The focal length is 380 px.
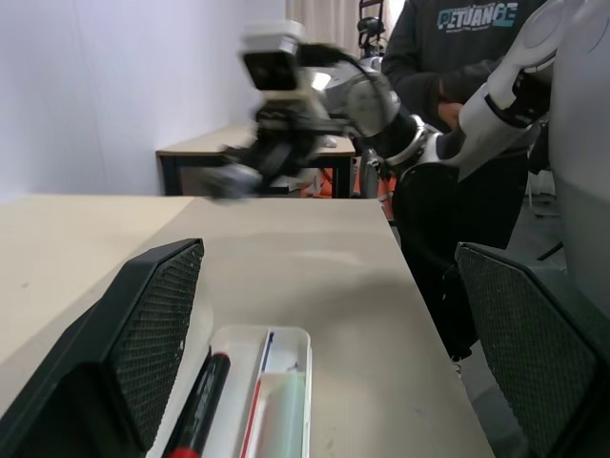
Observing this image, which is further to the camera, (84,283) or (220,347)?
(84,283)

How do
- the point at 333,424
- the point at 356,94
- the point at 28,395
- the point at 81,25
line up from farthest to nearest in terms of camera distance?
the point at 81,25
the point at 356,94
the point at 333,424
the point at 28,395

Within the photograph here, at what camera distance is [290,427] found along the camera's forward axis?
0.820ft

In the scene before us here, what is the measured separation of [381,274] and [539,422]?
40.8 centimetres

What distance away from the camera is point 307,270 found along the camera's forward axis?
1.569ft

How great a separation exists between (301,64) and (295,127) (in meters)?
0.06

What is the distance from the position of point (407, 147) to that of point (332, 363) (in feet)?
0.80

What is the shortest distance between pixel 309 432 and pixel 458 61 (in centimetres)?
91.7

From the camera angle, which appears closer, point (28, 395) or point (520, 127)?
point (28, 395)

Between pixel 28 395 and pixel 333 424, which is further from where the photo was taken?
pixel 333 424

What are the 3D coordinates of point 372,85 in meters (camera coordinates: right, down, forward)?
(0.066, -0.142, 0.361)

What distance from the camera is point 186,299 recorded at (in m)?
0.09

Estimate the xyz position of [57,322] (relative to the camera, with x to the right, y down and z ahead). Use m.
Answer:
(-0.251, 0.092, 0.378)

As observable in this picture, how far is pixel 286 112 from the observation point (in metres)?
0.34

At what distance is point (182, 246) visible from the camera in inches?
3.66

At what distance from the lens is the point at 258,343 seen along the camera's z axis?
0.34 metres

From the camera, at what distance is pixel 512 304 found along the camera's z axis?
0.08 metres

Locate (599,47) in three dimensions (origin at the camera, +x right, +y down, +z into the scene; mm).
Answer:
(212, -132, 264)

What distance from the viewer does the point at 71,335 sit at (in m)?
0.06

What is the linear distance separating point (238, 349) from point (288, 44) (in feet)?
0.83

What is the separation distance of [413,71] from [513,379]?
0.99m

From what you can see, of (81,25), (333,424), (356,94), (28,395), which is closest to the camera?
(28,395)

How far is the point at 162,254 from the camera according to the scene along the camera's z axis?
0.274ft
